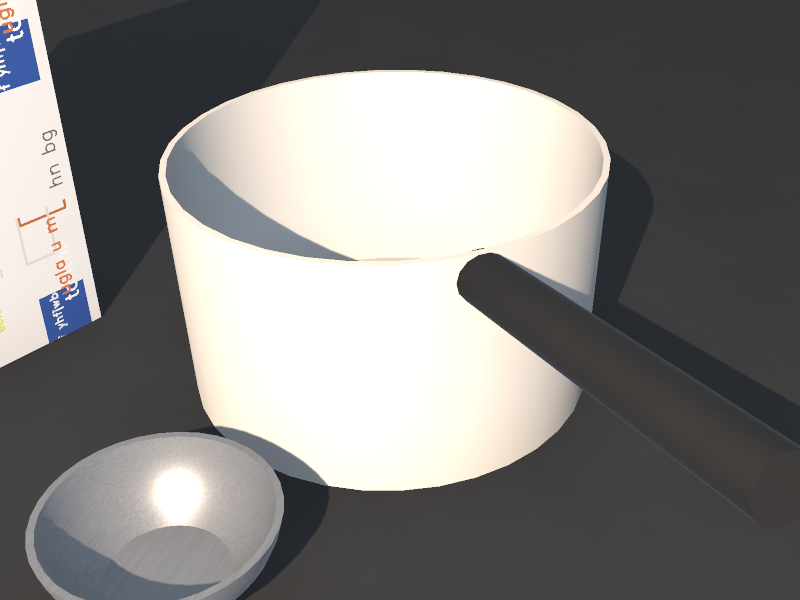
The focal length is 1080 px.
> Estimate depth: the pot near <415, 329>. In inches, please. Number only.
16.4
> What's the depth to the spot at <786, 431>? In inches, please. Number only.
19.4
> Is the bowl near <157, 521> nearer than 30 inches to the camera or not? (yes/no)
Yes
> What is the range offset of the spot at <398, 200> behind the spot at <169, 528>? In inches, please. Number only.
6.3
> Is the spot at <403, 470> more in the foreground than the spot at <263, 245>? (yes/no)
Yes
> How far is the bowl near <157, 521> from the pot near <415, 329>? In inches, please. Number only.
5.3
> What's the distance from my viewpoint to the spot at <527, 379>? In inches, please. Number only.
17.9
